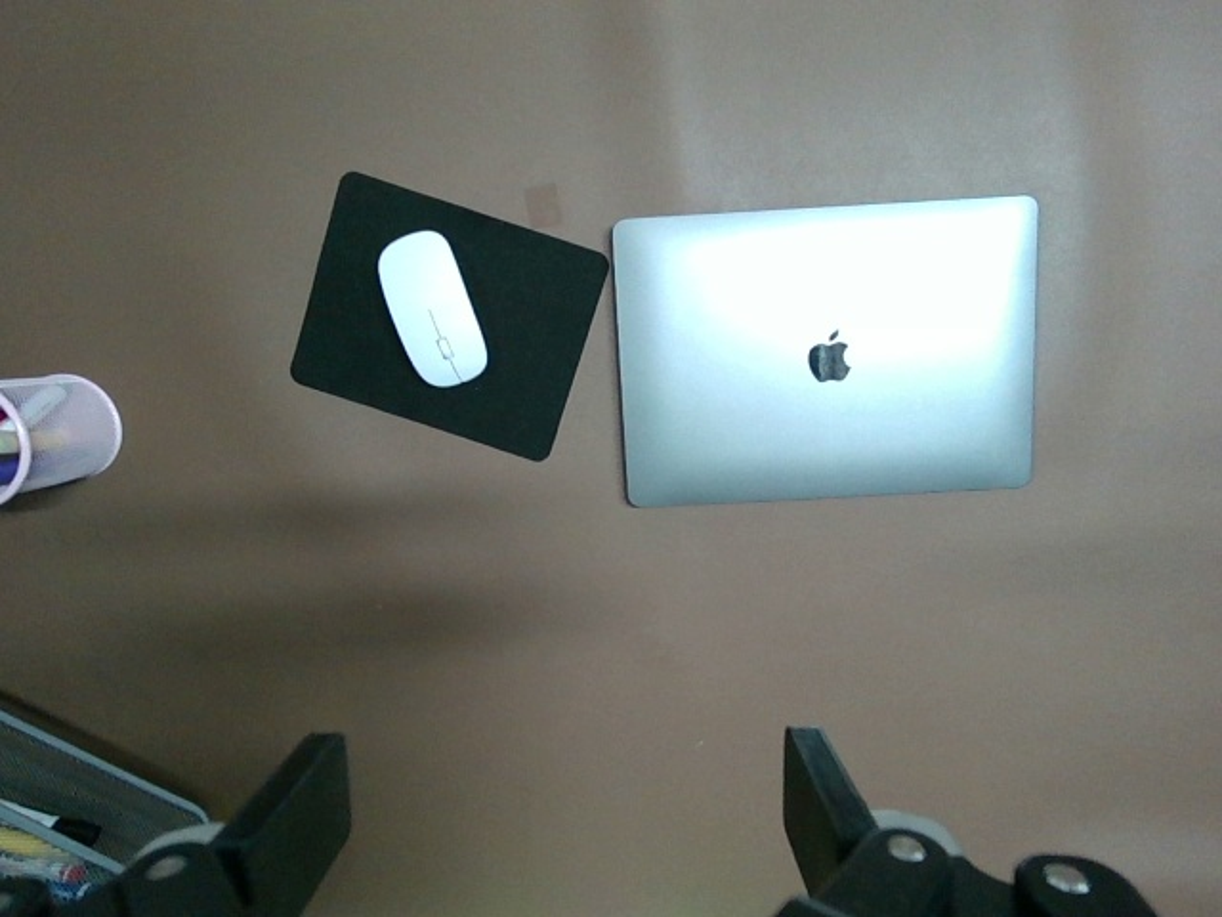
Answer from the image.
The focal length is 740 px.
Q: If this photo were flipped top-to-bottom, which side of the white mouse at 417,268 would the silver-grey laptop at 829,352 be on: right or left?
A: right
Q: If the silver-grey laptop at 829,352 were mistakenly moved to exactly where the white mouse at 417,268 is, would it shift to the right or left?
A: left
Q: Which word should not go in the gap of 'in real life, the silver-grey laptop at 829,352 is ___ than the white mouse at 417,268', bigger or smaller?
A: smaller
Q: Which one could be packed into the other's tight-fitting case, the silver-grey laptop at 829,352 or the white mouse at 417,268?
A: the white mouse
